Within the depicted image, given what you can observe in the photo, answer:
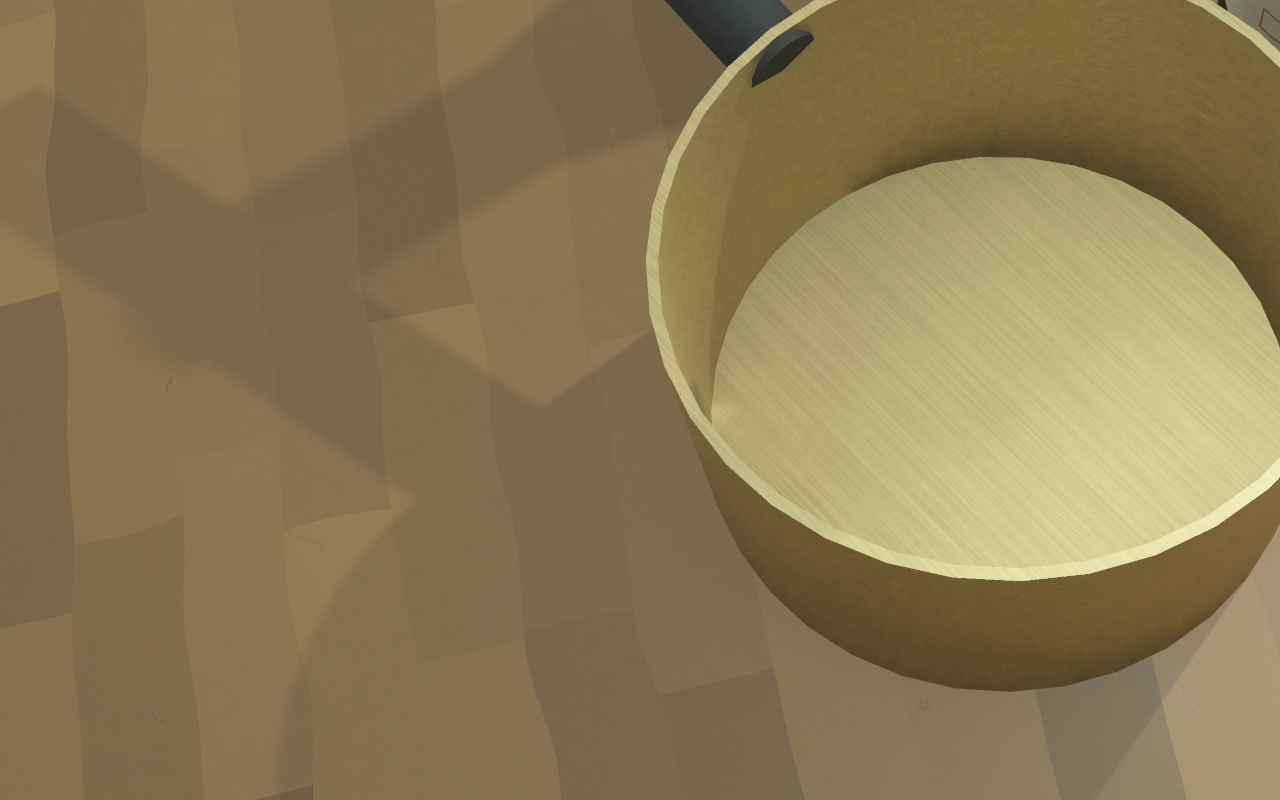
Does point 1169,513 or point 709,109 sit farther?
point 1169,513

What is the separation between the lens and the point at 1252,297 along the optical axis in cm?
54.7

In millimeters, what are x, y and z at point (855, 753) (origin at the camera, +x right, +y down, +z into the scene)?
(57, 93, 514)

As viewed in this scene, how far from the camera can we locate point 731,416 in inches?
21.88

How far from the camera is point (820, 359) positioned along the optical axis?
1.834ft

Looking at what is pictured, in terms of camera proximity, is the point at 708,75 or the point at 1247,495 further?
the point at 708,75

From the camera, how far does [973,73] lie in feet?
1.776

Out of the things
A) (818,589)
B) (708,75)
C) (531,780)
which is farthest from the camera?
(708,75)

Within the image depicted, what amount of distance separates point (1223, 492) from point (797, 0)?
206mm

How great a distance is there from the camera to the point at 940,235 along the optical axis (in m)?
0.570

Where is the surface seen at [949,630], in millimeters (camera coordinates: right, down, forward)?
(74, 55, 470)

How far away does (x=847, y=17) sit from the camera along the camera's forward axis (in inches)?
19.99

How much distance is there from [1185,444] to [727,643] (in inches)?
5.35

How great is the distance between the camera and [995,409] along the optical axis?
54.5cm

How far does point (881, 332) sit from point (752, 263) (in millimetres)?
42

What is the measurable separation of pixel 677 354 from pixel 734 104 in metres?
0.068

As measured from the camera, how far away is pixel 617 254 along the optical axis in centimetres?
58.8

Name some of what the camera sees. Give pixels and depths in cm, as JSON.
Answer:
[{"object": "pot", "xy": [981, 321], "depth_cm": 55.6}]
